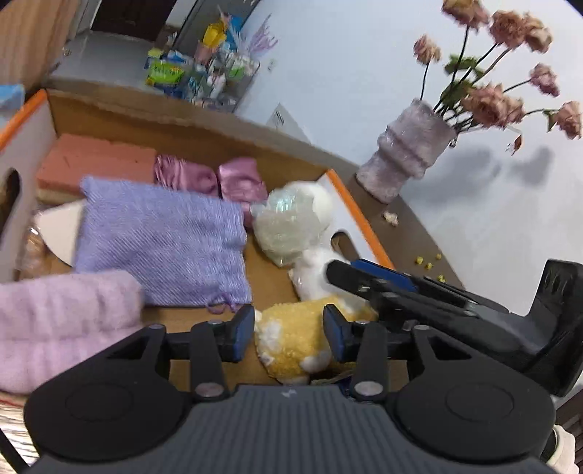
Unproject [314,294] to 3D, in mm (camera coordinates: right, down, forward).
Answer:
(19, 41, 217)

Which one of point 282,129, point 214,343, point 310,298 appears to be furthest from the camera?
point 282,129

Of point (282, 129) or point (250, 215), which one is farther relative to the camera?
point (282, 129)

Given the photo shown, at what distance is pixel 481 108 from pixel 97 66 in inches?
117.87

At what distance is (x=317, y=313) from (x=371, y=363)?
0.349ft

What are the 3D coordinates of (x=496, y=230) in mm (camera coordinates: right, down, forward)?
(515, -32, 539)

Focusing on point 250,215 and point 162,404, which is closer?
point 162,404

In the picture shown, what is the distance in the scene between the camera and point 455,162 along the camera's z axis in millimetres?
636

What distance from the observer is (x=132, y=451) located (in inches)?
1.32

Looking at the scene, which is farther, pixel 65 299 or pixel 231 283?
pixel 231 283

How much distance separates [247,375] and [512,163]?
739mm

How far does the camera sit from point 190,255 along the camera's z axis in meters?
0.18

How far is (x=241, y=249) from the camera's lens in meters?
0.22

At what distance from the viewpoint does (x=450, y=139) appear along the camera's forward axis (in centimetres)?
47.9

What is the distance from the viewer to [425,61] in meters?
0.42

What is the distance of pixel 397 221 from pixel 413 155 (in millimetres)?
149

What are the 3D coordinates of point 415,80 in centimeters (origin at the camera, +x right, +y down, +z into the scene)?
(43.0, -56.0, 74.6)

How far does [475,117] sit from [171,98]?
1.665ft

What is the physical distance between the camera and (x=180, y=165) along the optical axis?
0.679 ft

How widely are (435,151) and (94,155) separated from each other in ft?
1.92

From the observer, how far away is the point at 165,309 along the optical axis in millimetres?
168

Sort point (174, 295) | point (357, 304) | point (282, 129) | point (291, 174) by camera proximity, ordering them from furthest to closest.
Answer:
point (282, 129) → point (291, 174) → point (357, 304) → point (174, 295)

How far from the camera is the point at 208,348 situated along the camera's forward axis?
3.18 inches
